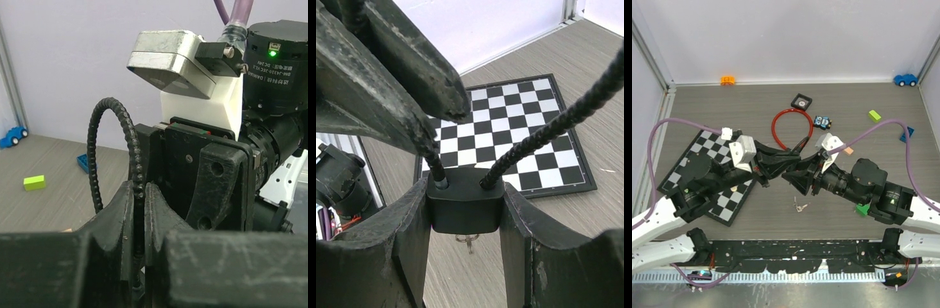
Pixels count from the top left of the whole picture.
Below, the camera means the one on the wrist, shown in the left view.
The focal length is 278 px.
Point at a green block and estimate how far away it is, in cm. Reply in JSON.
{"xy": [35, 182], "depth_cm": 71.3}
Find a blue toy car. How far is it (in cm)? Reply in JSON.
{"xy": [12, 136], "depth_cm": 88.7}
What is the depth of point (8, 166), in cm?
80.6
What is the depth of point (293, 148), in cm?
23.2
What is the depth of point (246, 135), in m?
0.205
